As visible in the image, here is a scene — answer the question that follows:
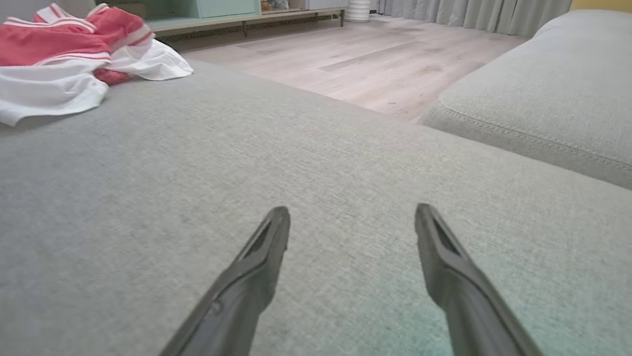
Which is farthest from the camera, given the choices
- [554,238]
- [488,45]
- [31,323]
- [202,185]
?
[488,45]

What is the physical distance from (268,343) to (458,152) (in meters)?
0.186

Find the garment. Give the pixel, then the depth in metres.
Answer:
(38, 64), 0.302 metres

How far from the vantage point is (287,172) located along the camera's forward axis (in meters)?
0.191

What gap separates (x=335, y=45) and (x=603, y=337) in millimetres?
2321

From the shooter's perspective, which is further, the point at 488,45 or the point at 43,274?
the point at 488,45

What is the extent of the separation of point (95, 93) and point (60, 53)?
7.6 centimetres

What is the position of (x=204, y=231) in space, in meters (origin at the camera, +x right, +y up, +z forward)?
(-0.051, -0.025, 0.150)

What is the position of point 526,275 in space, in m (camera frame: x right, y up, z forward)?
(0.089, -0.041, 0.121)

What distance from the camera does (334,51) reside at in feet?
6.807

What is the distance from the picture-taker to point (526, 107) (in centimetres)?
38.1

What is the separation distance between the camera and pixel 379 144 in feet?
0.750

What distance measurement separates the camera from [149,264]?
13.5 cm

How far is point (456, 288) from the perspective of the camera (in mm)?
69

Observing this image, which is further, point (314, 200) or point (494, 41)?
point (494, 41)

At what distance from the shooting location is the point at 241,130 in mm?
245

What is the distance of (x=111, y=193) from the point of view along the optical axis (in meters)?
0.179

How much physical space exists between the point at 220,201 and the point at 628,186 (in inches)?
16.21
